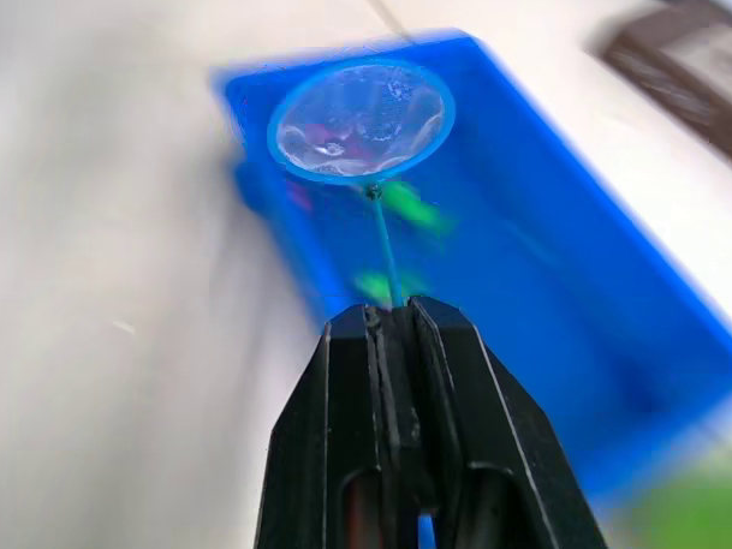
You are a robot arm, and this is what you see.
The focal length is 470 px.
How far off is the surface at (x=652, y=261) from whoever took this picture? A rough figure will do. 25 cm
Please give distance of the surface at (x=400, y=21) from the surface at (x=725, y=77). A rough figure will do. 32 cm
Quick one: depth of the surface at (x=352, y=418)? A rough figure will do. 6 cm
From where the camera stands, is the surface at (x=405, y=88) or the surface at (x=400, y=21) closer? the surface at (x=405, y=88)
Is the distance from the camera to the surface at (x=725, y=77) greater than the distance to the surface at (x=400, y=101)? yes
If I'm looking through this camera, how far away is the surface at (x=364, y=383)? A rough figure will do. 6 cm
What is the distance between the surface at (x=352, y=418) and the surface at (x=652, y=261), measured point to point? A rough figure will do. 25 cm
